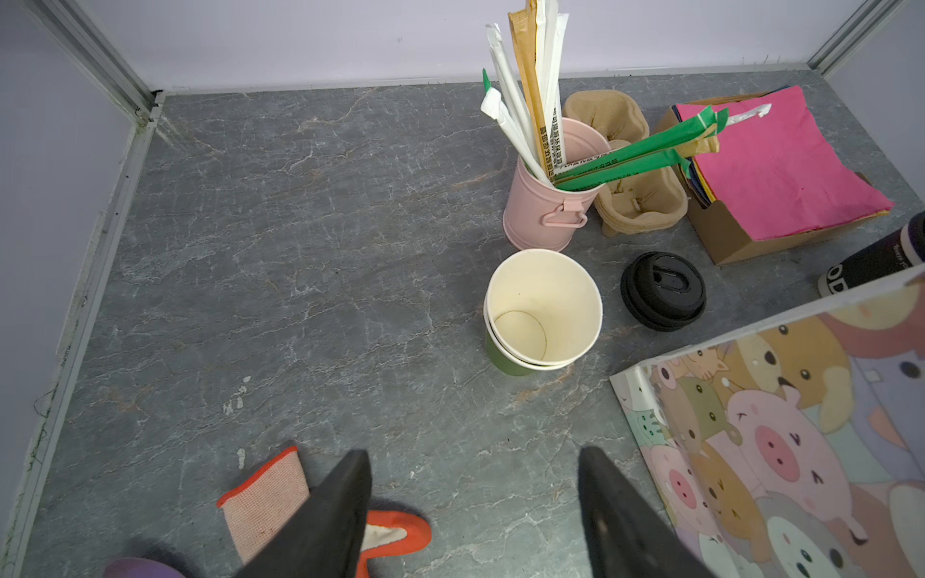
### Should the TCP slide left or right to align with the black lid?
Right.

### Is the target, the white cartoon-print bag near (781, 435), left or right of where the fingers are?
Right.

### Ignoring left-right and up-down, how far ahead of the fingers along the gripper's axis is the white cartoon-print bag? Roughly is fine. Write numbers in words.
Seven centimetres.

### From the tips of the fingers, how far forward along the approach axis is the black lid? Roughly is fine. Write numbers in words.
Twenty-six centimetres.

